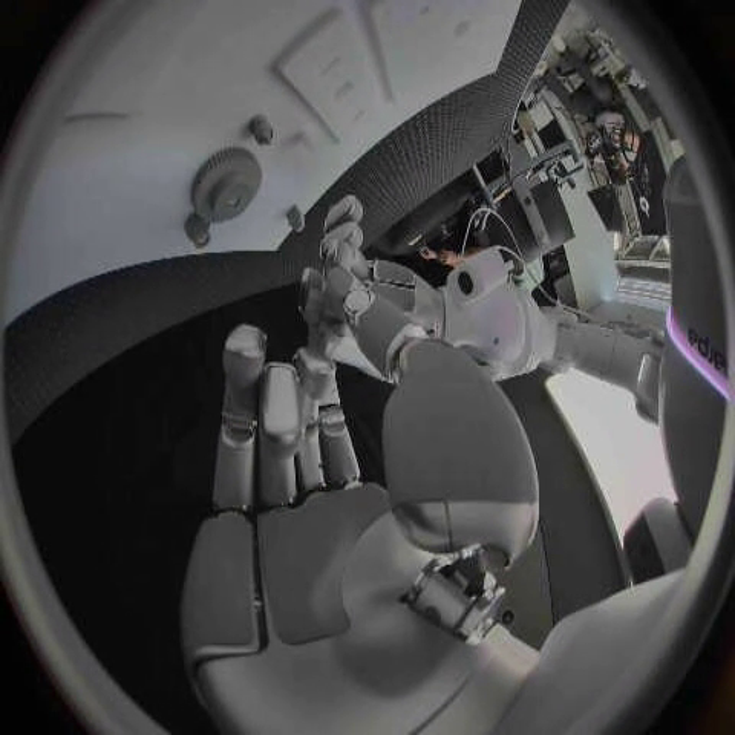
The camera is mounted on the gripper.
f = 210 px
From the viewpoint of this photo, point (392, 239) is 123.1 centimetres away.
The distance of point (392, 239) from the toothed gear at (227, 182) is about 128.3 centimetres.
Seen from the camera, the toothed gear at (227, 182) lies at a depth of 11.1 centimetres.
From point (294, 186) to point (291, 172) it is 2.4 centimetres.
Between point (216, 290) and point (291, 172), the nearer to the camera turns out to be point (291, 172).
